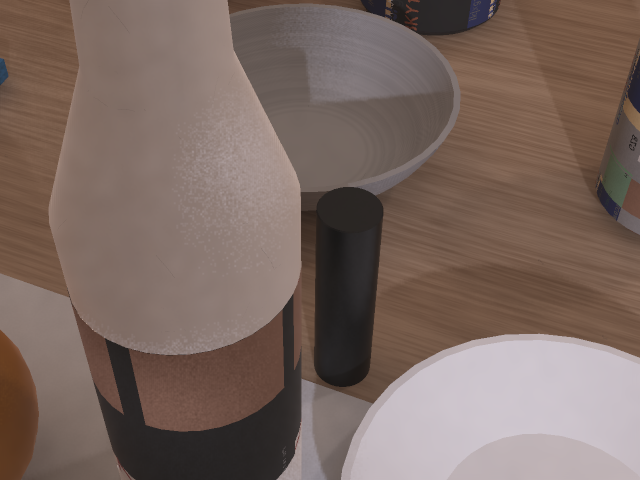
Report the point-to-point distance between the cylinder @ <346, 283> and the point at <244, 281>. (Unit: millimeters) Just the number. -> 104
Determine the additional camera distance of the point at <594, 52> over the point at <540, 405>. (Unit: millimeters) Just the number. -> 179
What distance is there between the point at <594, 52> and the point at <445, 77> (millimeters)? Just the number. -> 133
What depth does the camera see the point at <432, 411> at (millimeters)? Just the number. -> 321
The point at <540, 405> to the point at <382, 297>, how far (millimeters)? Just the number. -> 81
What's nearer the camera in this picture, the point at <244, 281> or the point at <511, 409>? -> point at <244, 281>
